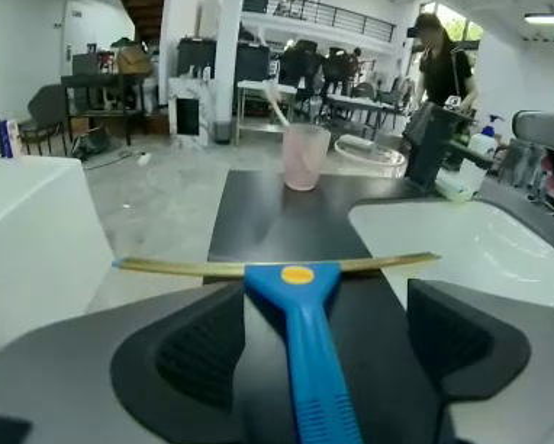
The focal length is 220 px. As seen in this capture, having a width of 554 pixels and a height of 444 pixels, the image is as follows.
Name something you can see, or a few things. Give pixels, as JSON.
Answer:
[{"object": "handle", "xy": [312, 375]}]

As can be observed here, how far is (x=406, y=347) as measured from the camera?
0.543ft

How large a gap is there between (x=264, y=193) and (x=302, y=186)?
0.067 metres

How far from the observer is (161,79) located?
2.800 meters

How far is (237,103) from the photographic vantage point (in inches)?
123.76

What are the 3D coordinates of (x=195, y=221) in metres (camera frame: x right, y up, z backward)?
(-0.609, -0.005, -1.675)

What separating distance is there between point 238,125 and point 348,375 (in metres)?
3.010

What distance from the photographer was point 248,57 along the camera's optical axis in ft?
8.805

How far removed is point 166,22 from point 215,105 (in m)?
1.503

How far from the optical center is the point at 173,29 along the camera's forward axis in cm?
249.5

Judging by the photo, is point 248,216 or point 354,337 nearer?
point 354,337

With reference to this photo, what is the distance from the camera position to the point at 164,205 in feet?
5.909

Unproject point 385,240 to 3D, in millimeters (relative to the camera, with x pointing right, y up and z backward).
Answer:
(162, -33, -312)

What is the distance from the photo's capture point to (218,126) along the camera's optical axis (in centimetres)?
288.8

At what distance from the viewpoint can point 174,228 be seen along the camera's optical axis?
1599 millimetres

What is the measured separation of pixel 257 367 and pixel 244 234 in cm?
16.3

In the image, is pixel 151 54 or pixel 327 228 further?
pixel 151 54
